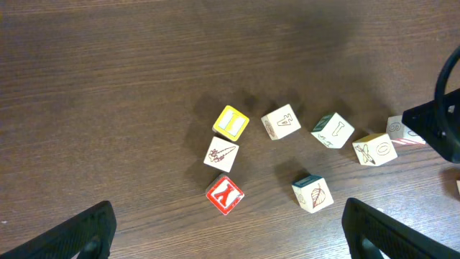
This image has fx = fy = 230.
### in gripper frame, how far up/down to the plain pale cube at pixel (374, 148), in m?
down: 0.066 m

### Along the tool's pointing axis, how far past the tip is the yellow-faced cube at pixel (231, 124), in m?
0.158 m

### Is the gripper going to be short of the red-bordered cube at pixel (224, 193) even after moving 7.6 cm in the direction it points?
yes

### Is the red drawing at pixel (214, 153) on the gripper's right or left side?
left

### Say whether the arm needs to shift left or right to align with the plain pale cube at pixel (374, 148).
right

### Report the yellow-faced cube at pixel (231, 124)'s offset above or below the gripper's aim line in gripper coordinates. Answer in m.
down: 0.034 m

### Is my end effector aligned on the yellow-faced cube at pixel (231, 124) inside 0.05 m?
yes

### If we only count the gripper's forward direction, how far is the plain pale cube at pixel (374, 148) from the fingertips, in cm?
16.2 cm

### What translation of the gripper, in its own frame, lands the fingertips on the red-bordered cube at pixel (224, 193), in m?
left: 0.006 m, down: 0.095 m, forward: 0.120 m

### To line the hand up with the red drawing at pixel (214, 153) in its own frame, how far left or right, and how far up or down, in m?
left: 0.017 m, down: 0.059 m

